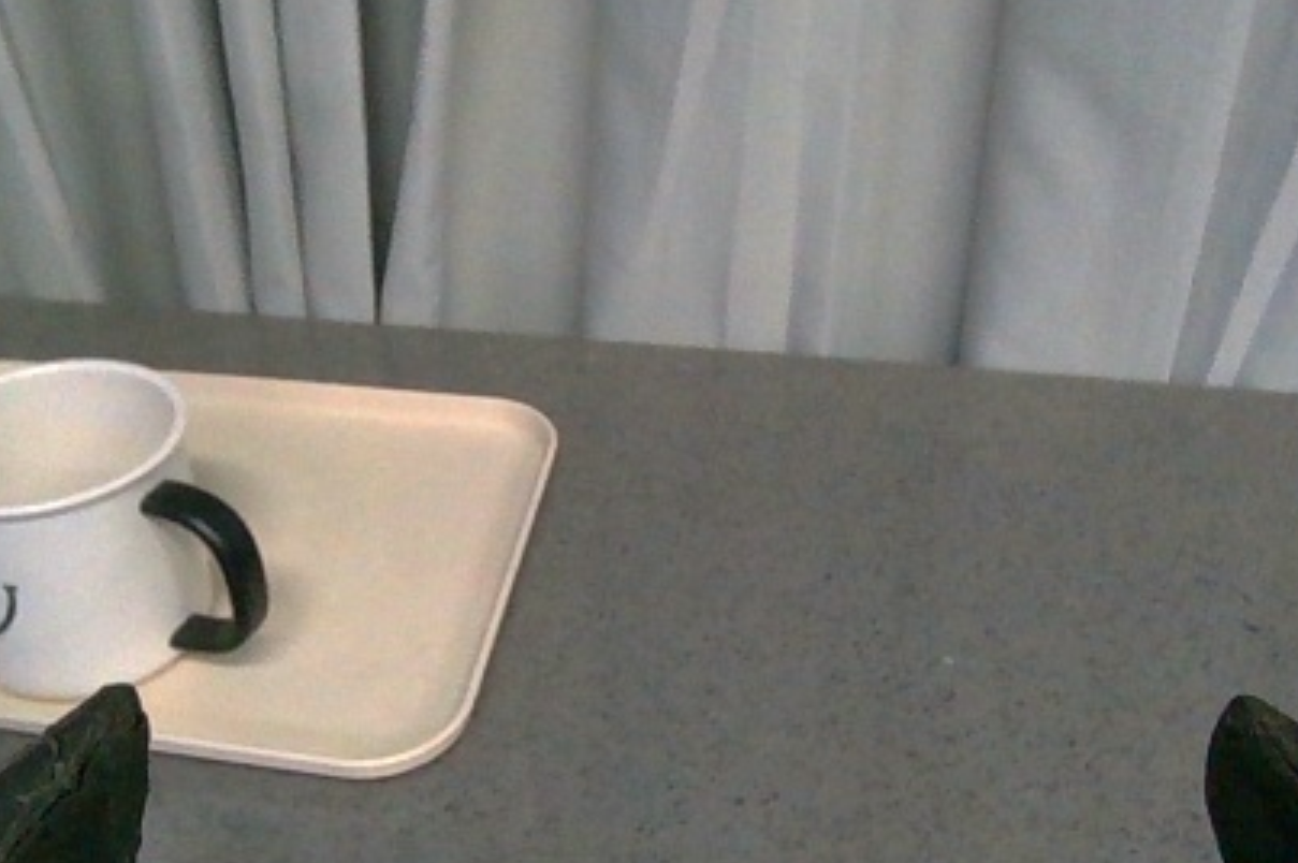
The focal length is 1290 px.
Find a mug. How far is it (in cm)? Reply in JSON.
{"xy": [75, 542], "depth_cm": 40.2}
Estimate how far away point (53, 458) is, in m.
0.47
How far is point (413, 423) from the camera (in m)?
0.60
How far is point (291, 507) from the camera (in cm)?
54.6
